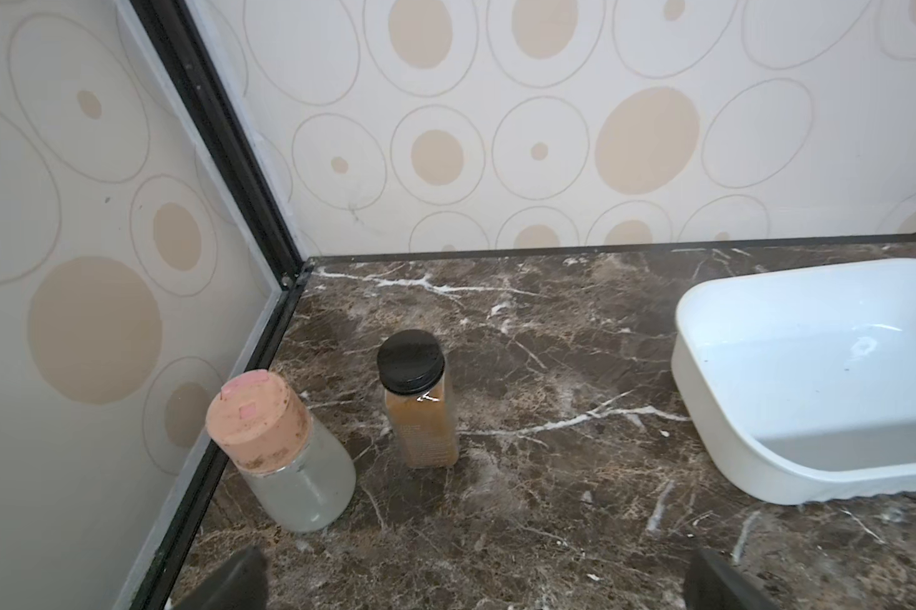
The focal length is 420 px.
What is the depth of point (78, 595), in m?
0.295
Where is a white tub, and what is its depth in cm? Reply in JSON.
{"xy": [865, 377], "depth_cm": 34.6}
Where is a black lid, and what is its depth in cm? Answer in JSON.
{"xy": [412, 362], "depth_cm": 26.3}
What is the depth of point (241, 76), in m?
0.414
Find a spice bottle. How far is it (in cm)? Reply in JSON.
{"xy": [420, 403], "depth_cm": 26.9}
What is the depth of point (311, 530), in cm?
30.0
